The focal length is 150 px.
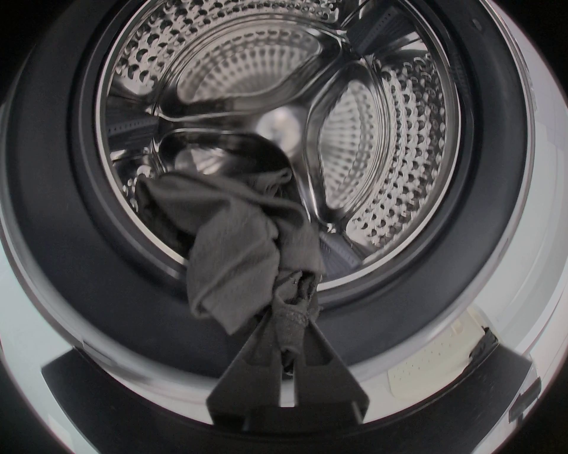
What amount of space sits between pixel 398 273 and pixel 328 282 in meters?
0.067

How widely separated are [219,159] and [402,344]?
1.181 feet

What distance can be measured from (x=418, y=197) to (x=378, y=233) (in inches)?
4.24

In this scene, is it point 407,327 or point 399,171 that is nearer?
point 407,327

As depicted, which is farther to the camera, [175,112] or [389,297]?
[175,112]

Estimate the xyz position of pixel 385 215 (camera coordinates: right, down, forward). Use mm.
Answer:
(217, -23, 289)

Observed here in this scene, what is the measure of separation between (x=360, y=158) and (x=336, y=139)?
8.4 centimetres

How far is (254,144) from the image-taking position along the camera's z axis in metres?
0.250

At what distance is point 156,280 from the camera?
0.079 metres

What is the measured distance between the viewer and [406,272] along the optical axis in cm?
11.3

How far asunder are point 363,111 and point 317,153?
0.550ft

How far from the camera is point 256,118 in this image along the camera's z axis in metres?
0.227

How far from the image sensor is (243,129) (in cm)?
23.7

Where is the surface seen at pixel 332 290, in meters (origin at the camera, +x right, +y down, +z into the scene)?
(0.045, 0.059, 0.131)

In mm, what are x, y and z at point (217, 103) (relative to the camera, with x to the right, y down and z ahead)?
(-117, -219, 213)

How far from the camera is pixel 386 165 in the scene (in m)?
0.297

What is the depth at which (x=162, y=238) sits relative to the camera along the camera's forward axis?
9.8 cm

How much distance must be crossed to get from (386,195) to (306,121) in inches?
8.96

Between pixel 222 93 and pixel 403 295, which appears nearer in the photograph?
pixel 403 295

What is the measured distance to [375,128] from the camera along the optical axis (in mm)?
289

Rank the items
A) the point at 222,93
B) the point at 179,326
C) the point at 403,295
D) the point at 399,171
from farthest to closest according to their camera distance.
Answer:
1. the point at 399,171
2. the point at 222,93
3. the point at 403,295
4. the point at 179,326

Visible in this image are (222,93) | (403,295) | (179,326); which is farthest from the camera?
(222,93)

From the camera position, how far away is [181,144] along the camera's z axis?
0.245 metres
